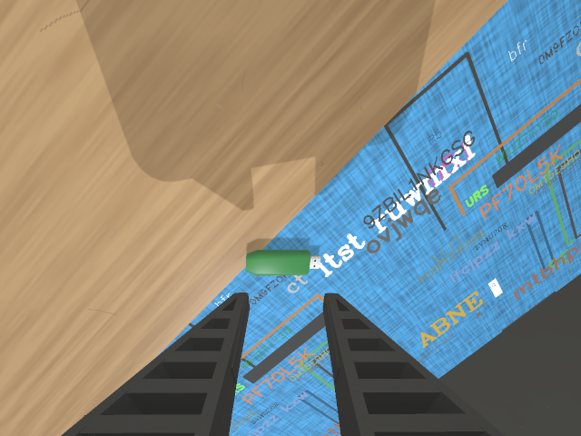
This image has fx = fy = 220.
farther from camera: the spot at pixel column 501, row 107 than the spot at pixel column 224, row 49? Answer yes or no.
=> yes
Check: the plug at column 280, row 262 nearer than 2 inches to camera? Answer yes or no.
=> no
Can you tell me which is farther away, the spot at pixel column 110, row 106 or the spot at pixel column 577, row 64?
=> the spot at pixel column 577, row 64
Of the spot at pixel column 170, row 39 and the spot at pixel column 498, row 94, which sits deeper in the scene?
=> the spot at pixel column 498, row 94
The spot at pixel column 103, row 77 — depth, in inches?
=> 3.5 inches
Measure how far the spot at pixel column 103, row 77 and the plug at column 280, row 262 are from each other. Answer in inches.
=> 4.4 inches
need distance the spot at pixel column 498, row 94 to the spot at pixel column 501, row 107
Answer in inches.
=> 0.3 inches
